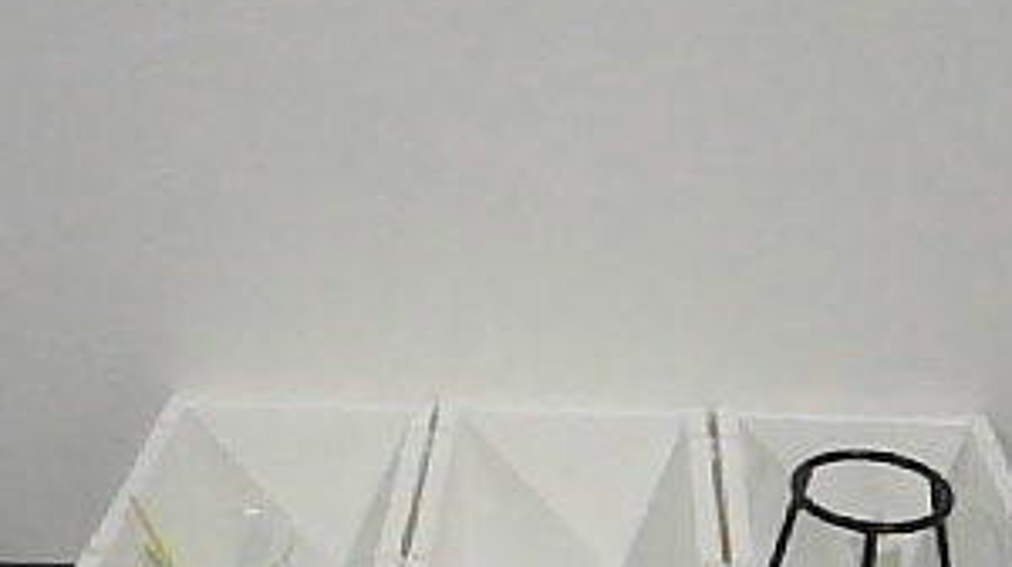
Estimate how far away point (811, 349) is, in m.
0.936
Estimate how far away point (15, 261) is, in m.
0.934
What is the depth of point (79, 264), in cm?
93.3
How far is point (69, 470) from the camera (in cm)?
98.7
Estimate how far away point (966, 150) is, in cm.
88.4
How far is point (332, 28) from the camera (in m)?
0.874
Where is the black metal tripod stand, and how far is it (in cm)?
(942, 487), 93.9 cm
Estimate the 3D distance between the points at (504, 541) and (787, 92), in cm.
30.9
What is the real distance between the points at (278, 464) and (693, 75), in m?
0.325
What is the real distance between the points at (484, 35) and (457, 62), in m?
0.021
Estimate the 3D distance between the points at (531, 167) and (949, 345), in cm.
25.4
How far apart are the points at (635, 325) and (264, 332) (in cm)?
21.1
